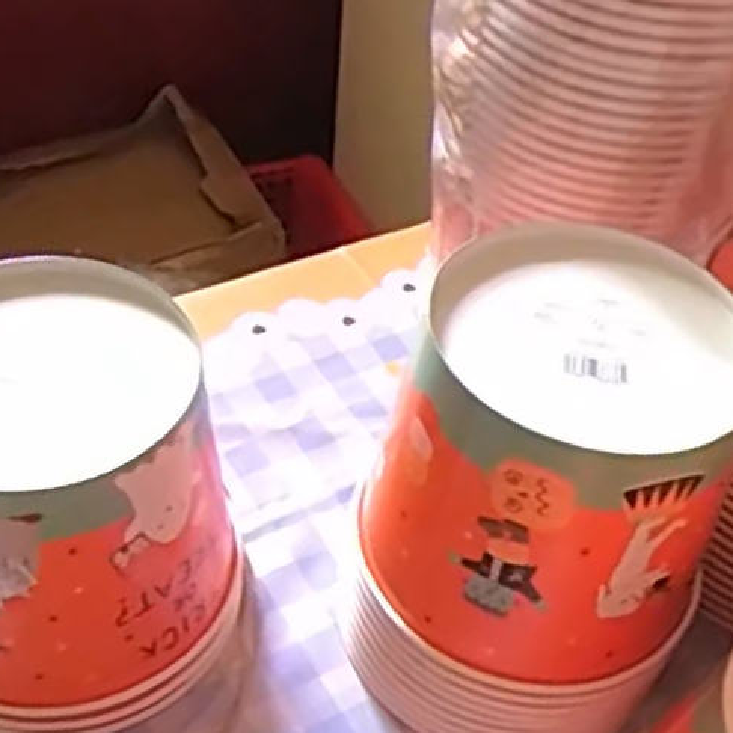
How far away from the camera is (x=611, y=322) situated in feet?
1.46

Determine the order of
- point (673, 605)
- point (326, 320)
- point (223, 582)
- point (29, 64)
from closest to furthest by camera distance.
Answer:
point (673, 605), point (223, 582), point (326, 320), point (29, 64)

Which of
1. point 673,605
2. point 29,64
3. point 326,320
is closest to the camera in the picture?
point 673,605

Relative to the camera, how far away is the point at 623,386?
414 mm

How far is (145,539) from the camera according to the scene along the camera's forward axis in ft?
1.41

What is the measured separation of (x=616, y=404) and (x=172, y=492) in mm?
176

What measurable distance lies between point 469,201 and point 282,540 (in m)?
0.20

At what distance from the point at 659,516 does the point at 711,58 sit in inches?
8.12

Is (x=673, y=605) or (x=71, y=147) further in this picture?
(x=71, y=147)

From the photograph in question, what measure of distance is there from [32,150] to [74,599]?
0.76 metres

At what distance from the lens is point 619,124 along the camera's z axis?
1.641ft

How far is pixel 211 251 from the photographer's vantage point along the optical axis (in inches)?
40.53

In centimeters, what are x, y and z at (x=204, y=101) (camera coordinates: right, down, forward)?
(-17.3, -28.2, 116.7)

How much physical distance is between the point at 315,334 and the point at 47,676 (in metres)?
0.30

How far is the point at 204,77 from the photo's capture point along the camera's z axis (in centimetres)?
114.1

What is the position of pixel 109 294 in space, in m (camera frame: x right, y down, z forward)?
(-0.113, -0.031, 0.478)

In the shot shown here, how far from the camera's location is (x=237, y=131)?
122.1 centimetres

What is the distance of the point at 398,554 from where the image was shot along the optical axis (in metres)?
0.46

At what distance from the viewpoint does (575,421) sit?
391 mm

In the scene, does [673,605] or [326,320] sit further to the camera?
[326,320]

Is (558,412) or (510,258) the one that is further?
(510,258)

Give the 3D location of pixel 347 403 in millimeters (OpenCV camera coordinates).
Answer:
(-11, 22, 648)

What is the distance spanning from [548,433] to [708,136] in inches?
7.86
